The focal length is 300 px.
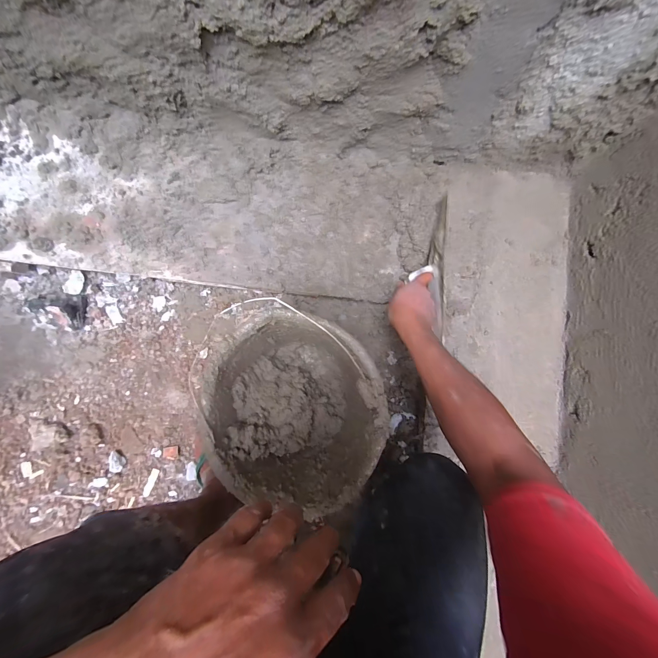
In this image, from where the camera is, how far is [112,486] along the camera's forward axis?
0.63m

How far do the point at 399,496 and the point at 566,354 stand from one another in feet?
1.61

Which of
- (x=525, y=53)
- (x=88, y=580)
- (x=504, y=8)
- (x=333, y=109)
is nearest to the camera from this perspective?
(x=88, y=580)

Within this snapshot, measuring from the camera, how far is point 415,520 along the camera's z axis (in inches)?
16.35

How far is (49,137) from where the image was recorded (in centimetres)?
58.2

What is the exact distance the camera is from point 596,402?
579 millimetres

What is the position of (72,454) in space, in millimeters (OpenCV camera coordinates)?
(-528, 257, 620)

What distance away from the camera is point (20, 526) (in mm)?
601

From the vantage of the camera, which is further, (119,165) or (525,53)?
(119,165)

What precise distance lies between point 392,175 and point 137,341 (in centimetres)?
64.7

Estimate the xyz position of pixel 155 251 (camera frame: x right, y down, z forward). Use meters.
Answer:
(-0.346, -0.156, 0.603)

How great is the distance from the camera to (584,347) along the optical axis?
59.9 cm

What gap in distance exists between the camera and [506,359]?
653 mm

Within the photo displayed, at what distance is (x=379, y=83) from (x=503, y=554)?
62.2 cm

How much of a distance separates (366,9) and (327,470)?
661mm

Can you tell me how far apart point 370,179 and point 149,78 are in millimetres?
415

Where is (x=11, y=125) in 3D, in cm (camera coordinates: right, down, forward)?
(-60.6, -38.9, 57.6)

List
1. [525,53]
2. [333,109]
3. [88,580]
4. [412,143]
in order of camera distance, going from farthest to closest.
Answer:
[412,143]
[333,109]
[525,53]
[88,580]

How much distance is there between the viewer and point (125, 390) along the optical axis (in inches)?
25.14

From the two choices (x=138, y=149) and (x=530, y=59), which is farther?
(x=138, y=149)

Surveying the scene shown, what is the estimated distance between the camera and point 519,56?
0.42m

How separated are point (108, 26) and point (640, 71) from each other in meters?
0.76
